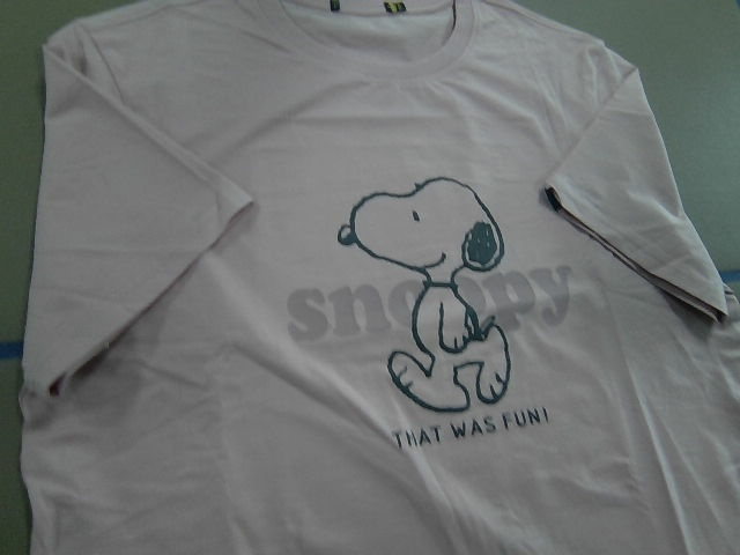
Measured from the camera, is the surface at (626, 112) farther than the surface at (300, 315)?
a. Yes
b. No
a
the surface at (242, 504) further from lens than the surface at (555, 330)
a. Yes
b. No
b
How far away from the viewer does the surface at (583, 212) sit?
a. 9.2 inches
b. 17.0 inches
b
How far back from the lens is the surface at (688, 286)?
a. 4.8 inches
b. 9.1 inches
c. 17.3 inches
c
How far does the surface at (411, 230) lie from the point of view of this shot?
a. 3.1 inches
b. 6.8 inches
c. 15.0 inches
c
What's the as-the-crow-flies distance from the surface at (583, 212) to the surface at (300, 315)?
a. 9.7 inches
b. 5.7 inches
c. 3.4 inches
a
